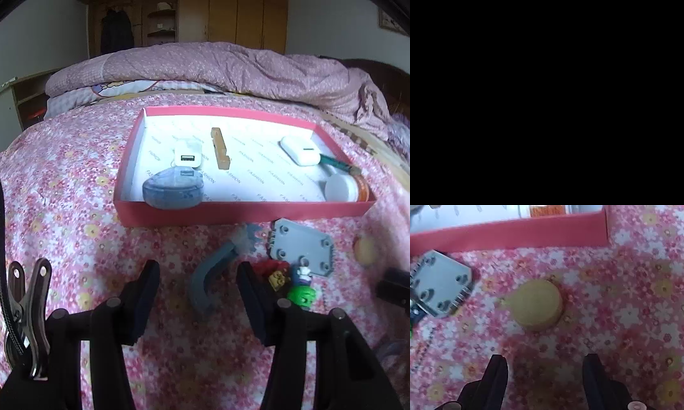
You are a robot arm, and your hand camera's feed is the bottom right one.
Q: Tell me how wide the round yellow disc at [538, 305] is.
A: The span of the round yellow disc at [538, 305] from edge to edge is 3.2 centimeters.
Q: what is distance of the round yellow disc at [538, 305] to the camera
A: The distance from the camera to the round yellow disc at [538, 305] is 14.4 centimeters.
